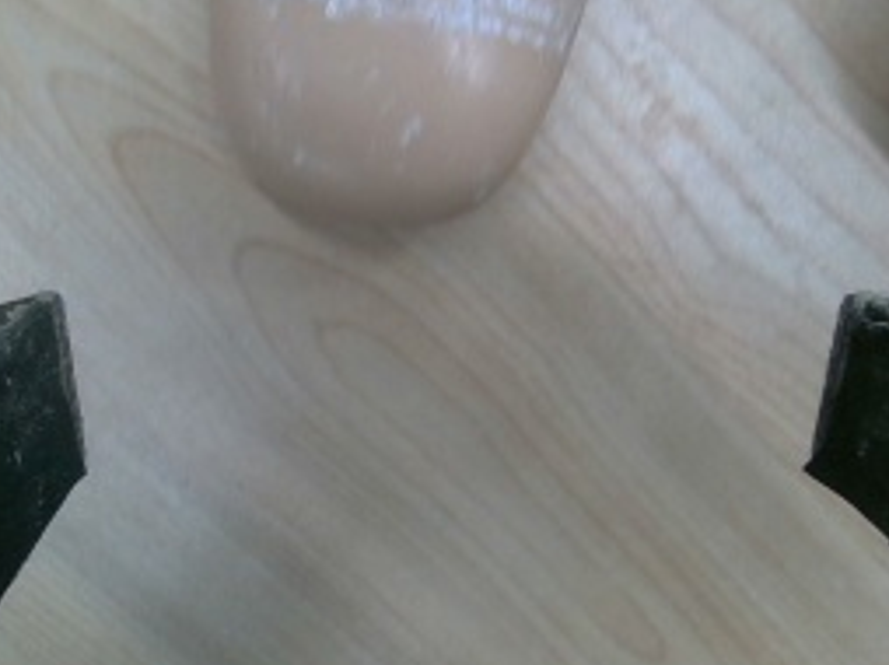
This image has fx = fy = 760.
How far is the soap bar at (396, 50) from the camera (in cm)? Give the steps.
Actual size: about 5.3 cm
Opposite edges: (215, 50), (568, 50)
Size in pixels = 568 - 215 = 353 px
Depth = focal length * actual size / size in pixels = 760 * 5.3 / 353 = 11.4 cm
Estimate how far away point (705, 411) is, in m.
0.151
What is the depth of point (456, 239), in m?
0.144
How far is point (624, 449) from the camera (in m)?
0.153
